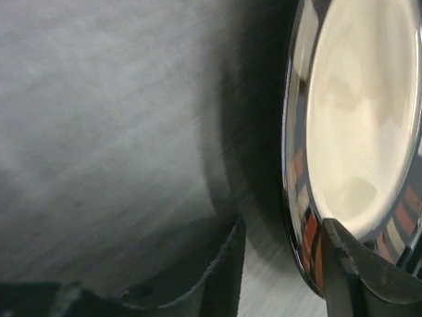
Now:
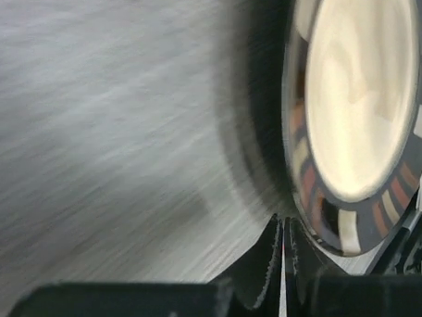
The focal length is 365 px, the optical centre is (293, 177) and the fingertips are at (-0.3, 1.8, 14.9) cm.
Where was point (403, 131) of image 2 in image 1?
[407, 152]
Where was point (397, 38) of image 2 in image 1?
[400, 56]
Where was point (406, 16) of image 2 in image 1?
[410, 30]
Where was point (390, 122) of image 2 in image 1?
[395, 143]
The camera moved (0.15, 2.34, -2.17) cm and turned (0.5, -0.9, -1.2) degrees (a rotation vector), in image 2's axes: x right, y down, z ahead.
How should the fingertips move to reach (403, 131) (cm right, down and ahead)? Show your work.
Same point in image 1: (407, 152)
Lens distortion: small
Without the rotation = (407, 152) rotated by (-0.5, 0.9, 1.2) degrees = (414, 158)
Shift in y = 158 - 131 = 27 px
Pixels from centre = 158 - 177 = -19 px
Depth = (focal length * move down - pixels from centre * move ahead) / shift = (365 * 2.34 - (-19) * (-2.17)) / 27 = (854.1 - 41.23) / 27 = 812.87 / 27 = 30.1 cm
Right of the camera = (x - centre x) * depth / focal length = (403 - 293) * 30.1 / 365 = 9.1 cm
Down from the camera = (y - centre y) * depth / focal length = (131 - 177) * 30.1 / 365 = -3.8 cm
Offset = (right, down, depth) - fingertips = (9.1, -3.8, 30.1) - (-0.3, 1.8, 14.9) = (9.4, -5.6, 15.2) cm
Between the fingers? no
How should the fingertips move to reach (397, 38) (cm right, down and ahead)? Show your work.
Same point in image 1: (400, 56)
Lens distortion: small
Without the rotation = (400, 56) rotated by (-0.5, 0.9, 1.2) degrees = (408, 61)
Shift in y = 61 - 38 = 23 px
Pixels from centre = 61 - 177 = -116 px
Depth = (focal length * move down - pixels from centre * move ahead) / shift = (365 * 2.34 - (-116) * (-2.17)) / 23 = (854.1 - 251.72) / 23 = 602.38 / 23 = 26.2 cm
Right of the camera = (x - centre x) * depth / focal length = (397 - 293) * 26.2 / 365 = 7.5 cm
Down from the camera = (y - centre y) * depth / focal length = (38 - 177) * 26.2 / 365 = -10.0 cm
Offset = (right, down, depth) - fingertips = (7.5, -10.0, 26.2) - (-0.3, 1.8, 14.9) = (7.8, -11.8, 11.3) cm
Between the fingers? no
